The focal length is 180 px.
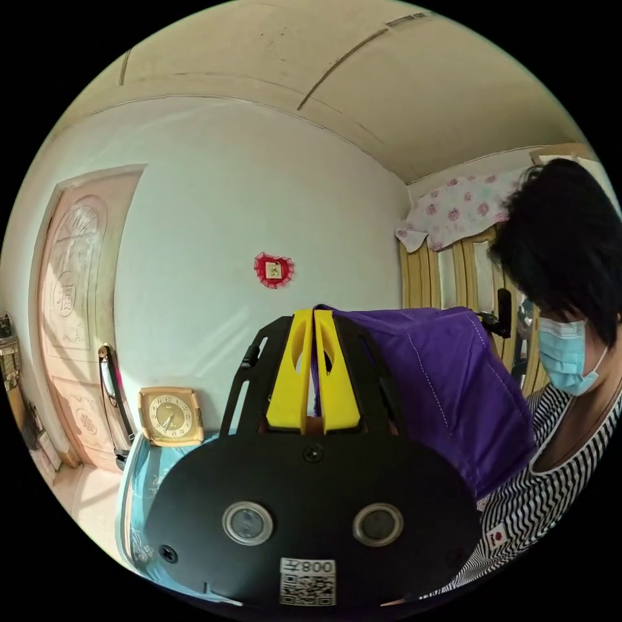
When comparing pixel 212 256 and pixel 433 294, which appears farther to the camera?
pixel 433 294

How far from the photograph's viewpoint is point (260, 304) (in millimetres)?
1206

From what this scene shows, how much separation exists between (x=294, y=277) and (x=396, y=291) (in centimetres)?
132.9

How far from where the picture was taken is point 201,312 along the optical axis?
99.9 cm

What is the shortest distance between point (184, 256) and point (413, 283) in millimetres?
2173

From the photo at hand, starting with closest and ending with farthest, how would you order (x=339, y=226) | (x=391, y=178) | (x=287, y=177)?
(x=287, y=177) → (x=339, y=226) → (x=391, y=178)

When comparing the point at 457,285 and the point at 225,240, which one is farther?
the point at 457,285

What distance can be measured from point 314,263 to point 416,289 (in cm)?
124.3

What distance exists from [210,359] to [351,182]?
2.114m

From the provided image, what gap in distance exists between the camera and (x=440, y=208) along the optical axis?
145.5 cm

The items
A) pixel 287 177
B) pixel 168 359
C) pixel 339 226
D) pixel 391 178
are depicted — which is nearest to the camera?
pixel 168 359

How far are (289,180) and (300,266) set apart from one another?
764 mm

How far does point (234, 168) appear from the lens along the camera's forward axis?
101.8cm

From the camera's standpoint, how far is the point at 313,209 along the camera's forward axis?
4.599 feet

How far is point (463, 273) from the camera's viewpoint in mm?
1365

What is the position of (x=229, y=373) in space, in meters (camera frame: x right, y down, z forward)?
(-0.560, 0.379, 1.103)

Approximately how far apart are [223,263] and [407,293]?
1.923 meters

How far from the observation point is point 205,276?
1001mm

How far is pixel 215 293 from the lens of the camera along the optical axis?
1043 mm

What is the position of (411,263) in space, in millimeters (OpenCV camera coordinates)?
(1143, -618, 1897)

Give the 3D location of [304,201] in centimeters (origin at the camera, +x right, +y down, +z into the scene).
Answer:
(-7.5, -96.3, 134.9)

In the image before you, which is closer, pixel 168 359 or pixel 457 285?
pixel 168 359

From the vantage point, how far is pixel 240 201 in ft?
3.540
